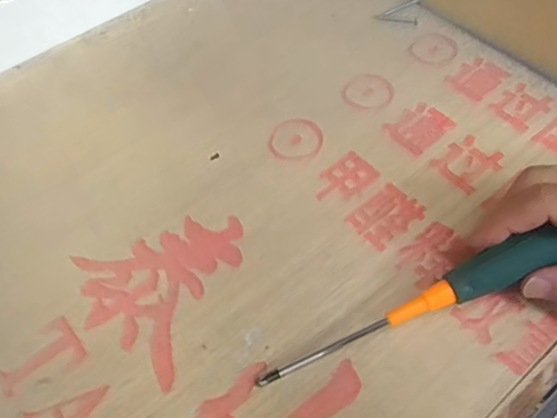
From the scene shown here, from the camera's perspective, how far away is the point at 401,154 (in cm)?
35.5

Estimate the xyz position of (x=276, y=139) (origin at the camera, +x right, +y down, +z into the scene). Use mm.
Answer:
(-1, -47, 371)

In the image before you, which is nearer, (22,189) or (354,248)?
(354,248)

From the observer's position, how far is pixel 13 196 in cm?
37.0

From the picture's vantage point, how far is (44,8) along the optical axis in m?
0.426

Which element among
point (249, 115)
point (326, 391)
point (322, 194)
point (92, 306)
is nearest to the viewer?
point (326, 391)

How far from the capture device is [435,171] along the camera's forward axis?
1.131 feet

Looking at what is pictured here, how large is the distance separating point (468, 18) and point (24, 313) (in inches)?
14.50

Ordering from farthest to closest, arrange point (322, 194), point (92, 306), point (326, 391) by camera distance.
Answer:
point (322, 194) → point (92, 306) → point (326, 391)

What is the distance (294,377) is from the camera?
28.2 cm

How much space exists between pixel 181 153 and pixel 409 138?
15.4 centimetres

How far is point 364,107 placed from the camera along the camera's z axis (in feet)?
1.257

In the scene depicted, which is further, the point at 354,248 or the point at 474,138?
the point at 474,138

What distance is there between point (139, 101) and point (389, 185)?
0.195 m

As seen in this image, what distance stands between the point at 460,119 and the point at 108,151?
0.243 m

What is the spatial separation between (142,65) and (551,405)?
35.6 centimetres

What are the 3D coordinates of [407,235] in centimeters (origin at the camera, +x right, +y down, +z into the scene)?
(7.6, 1.5, 31.8)

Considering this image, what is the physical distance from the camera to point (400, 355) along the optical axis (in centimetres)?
28.2

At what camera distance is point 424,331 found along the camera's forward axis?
28.7 centimetres

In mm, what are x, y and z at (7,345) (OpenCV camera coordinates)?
(-144, 73, 302)

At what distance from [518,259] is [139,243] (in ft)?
0.706

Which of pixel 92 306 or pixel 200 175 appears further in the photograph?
pixel 200 175

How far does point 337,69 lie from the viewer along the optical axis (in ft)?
1.329
